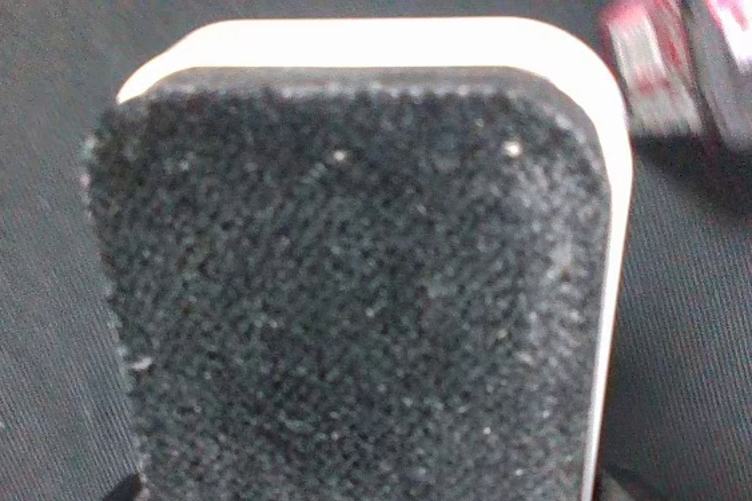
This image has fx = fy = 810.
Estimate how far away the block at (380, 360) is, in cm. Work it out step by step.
Physical size ≈ 4.9 cm
Edges: (123, 360), (592, 360)
Apparent size = 592 - 123 = 469 px
Distance = focal length · physical size / apparent size = 810 · 4.9 / 469 = 8.5 cm
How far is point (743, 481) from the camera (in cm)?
30.2
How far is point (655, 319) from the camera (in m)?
0.29
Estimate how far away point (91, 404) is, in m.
0.29
